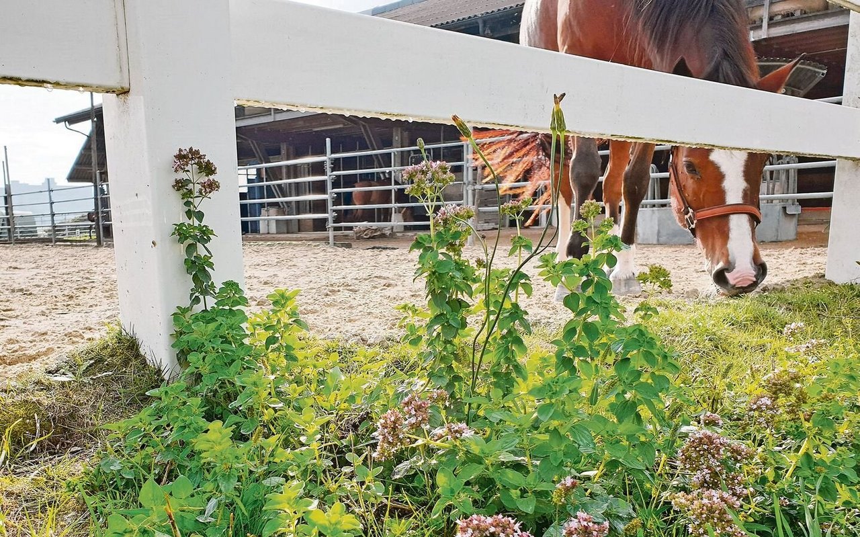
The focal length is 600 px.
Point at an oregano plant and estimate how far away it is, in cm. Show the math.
Position in the image: (193, 224)
Edge pixels: (192, 147), (204, 307)
Size in pixels = sqrt((204 - 192)**2 + (307 - 147)**2) = 160 px
Real size ~ 22.0 cm
Depth = focal length * real size / size in pixels = 600 * 22.0 / 160 = 82.5 cm
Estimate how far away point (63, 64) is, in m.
0.76
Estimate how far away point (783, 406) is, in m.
0.76
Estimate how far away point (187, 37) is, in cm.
81.2
